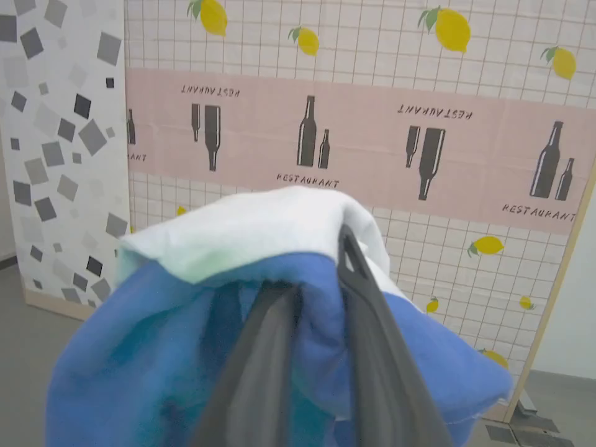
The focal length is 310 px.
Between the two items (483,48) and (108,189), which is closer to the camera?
(483,48)

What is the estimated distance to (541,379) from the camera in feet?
3.469

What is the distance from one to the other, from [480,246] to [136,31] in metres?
1.123

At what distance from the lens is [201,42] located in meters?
0.808

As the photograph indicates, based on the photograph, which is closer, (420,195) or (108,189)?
(420,195)

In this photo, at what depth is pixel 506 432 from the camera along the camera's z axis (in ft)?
2.955

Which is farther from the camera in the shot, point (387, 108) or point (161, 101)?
point (161, 101)

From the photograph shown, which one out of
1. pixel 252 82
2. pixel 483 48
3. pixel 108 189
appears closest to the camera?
pixel 483 48

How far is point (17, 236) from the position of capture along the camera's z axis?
1.168m

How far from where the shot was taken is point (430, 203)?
799 mm

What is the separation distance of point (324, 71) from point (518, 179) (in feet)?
1.839

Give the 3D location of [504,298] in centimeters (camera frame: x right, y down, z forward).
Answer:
(57.0, 20.9, 82.0)

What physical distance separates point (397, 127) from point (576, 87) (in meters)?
0.411

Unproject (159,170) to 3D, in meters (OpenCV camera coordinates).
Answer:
(-0.429, -0.166, 0.947)

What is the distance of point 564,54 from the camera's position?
63.7cm

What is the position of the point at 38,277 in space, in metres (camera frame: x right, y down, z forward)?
(-1.040, 0.218, 1.221)

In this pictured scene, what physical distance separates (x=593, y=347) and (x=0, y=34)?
223.0cm

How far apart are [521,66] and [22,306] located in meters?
1.950

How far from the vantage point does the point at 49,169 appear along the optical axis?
3.405ft

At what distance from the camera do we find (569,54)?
634 mm

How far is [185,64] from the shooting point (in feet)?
2.737

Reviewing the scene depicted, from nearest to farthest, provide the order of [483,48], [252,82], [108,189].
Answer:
[483,48]
[252,82]
[108,189]

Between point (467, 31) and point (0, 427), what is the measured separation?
159.7 cm
